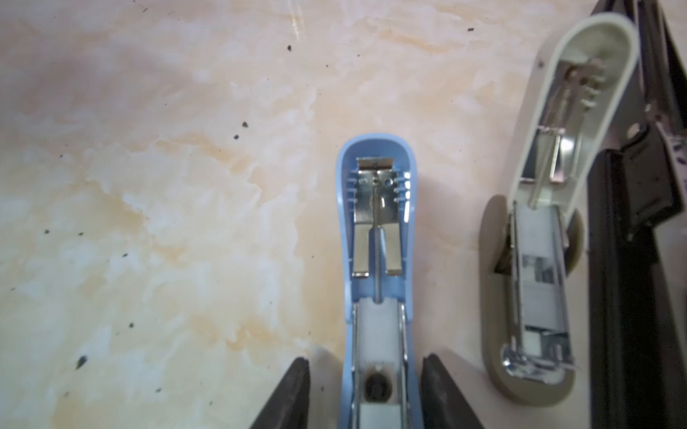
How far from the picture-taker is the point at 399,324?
93 millimetres

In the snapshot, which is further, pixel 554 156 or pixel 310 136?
pixel 310 136

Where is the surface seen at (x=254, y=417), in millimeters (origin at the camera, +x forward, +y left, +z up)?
(97, 30, -64)

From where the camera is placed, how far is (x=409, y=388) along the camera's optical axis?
8.5 cm

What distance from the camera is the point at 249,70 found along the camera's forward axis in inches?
7.66

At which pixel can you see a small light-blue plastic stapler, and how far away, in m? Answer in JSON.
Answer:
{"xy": [374, 223], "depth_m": 0.105}

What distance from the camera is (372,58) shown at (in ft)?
0.62

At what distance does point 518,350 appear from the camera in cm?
8.4

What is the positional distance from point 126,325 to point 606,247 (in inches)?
7.54

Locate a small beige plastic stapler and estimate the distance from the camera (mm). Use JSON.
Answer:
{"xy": [537, 240], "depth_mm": 93}

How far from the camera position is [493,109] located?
15.7 cm

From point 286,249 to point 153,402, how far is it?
66 millimetres

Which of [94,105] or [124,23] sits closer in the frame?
[94,105]

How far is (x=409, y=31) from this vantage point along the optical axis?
0.664 ft

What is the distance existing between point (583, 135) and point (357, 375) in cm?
10.3

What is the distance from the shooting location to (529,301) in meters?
0.09

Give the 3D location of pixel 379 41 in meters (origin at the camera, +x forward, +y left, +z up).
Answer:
(0.199, -0.026, 0.116)

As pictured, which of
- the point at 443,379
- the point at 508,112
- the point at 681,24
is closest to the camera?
the point at 443,379

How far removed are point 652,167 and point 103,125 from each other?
27.5cm
